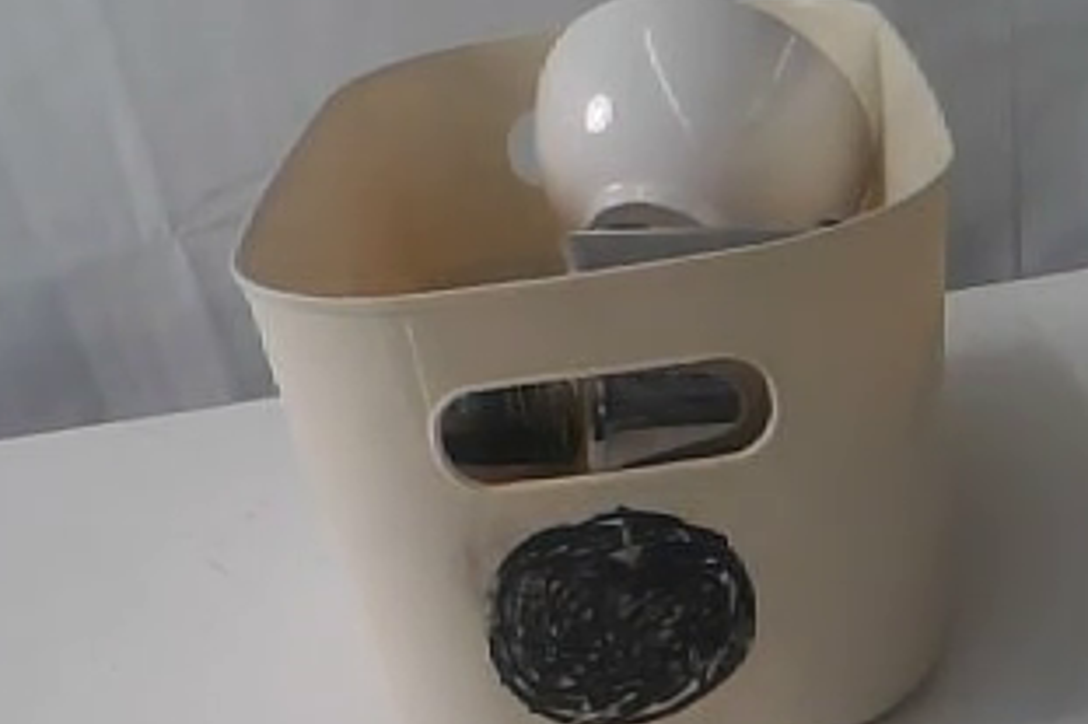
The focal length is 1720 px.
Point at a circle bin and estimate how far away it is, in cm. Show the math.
Location: (725, 603)
Endpoints: (298, 445), (938, 346)
Span in pixels = √((938 - 298)² + (445 - 346)²) = 648 px
True span ≈ 15.4 cm
Distance from the camera = focal length · true span / span in pixels = 1720 · 15.4 / 648 = 40.9 cm
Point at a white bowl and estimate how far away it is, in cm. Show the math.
Location: (687, 106)
Endpoints: (537, 110), (862, 110)
Span in pixels = 862 - 537 = 325 px
True span ≈ 10.2 cm
Distance from the camera = focal length · true span / span in pixels = 1720 · 10.2 / 325 = 54.0 cm
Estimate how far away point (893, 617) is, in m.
0.437
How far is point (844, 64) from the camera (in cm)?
52.8
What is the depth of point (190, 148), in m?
0.750
